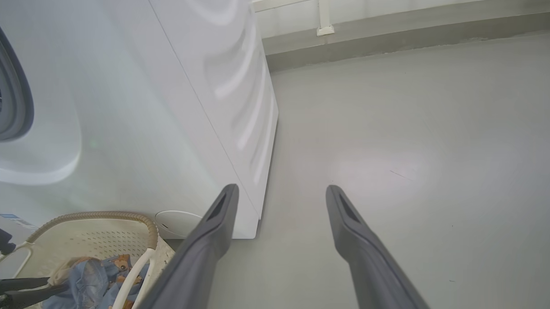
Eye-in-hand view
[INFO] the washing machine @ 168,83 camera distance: 215 millimetres
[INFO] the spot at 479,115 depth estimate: 540 millimetres
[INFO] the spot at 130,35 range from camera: 179 millimetres
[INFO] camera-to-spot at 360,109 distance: 664 millimetres
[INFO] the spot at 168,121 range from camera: 224 millimetres
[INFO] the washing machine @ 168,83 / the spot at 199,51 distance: 81 millimetres
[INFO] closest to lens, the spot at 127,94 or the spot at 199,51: The spot at 127,94
